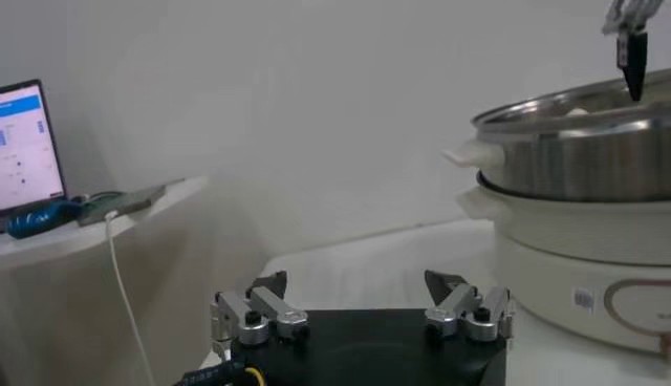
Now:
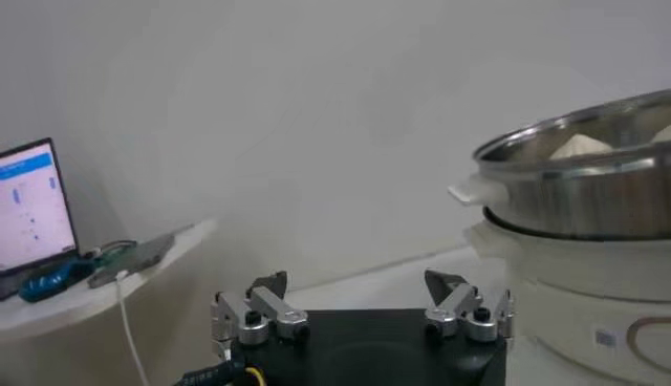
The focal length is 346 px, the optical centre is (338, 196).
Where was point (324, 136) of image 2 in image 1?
[323, 99]
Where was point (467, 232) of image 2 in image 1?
[459, 197]
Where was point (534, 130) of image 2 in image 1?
[534, 103]
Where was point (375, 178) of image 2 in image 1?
[371, 146]
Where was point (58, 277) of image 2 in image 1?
[45, 215]
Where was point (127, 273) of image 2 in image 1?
[116, 213]
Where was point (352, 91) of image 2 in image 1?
[355, 54]
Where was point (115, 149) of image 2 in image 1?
[108, 98]
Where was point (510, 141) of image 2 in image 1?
[510, 112]
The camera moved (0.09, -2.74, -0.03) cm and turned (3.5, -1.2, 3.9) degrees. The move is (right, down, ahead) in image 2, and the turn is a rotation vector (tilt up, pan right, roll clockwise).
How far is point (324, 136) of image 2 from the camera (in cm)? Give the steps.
In image 1: (323, 99)
Lens distortion: small
Corrected for the turn = (323, 99) rotated by (-3.5, 1.2, -3.9) degrees = (325, 122)
Parallax in y = 122 − 136 = -14 px
Pixels from centre = 122 − 196 = -74 px
Depth = (focal length × move down − pixels from centre × move ahead) ÷ parallax = (346 × (-2.74) − (-74) × (-0.03)) ÷ (-14) = (-948.04 − 2.22) ÷ (-14) = -950.26 ÷ (-14) = 67.9 cm
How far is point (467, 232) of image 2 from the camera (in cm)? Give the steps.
In image 1: (459, 197)
Lens distortion: small
Corrected for the turn = (459, 197) rotated by (-3.5, 1.2, -3.9) degrees = (468, 210)
Parallax in y = 210 − 232 = -22 px
Pixels from centre = 210 − 196 = 14 px
Depth = (focal length × move down − pixels from centre × move ahead) ÷ parallax = (346 × (-2.74) − 14 × (-0.03)) ÷ (-22) = (-948.04 − (-0.42)) ÷ (-22) = -947.62 ÷ (-22) = 43.1 cm
